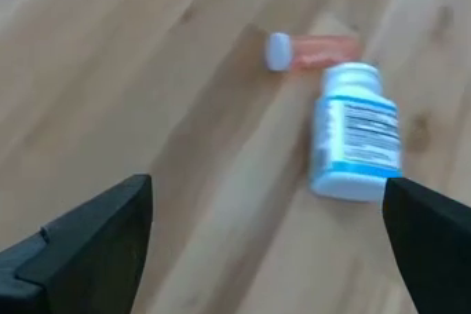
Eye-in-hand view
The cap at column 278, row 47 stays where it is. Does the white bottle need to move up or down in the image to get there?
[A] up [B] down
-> A
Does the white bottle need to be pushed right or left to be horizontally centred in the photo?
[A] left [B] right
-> A
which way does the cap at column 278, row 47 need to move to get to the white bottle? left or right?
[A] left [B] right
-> B
